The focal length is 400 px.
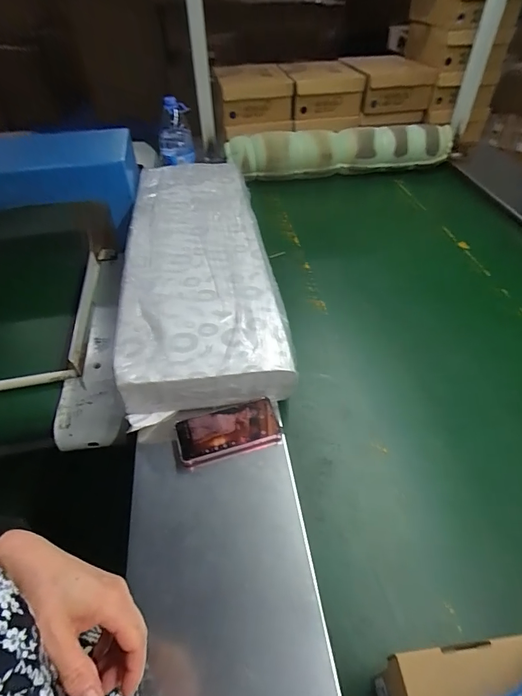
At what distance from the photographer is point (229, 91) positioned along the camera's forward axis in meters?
1.366

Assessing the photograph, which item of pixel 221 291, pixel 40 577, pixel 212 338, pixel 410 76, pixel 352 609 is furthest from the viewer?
pixel 410 76

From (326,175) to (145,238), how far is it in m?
0.786

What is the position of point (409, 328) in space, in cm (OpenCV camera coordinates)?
(31.6, -4.2, 84.9)

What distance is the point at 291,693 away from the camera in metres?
0.437

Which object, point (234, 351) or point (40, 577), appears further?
point (234, 351)

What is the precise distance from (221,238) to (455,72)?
121.0cm

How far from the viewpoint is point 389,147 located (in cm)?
137.9

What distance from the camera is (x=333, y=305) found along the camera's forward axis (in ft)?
3.003

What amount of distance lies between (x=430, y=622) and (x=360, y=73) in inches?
60.77

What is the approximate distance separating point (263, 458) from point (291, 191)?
1.053 meters

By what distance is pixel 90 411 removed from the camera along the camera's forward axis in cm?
76.5

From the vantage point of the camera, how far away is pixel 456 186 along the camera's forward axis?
144.5 centimetres

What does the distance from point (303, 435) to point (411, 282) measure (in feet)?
1.557

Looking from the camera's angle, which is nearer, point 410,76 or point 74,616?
point 74,616

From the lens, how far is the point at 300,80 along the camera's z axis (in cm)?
130.3

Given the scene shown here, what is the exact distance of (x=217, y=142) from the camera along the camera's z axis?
132.1 centimetres

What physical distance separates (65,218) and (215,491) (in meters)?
0.929

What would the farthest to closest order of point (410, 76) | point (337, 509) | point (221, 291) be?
point (410, 76)
point (221, 291)
point (337, 509)

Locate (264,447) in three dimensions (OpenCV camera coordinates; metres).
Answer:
(0.005, 0.158, 0.635)

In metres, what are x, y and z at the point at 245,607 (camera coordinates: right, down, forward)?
(-0.019, 0.316, 0.485)

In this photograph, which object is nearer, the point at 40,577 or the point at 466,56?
the point at 40,577

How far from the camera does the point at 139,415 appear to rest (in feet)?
2.131
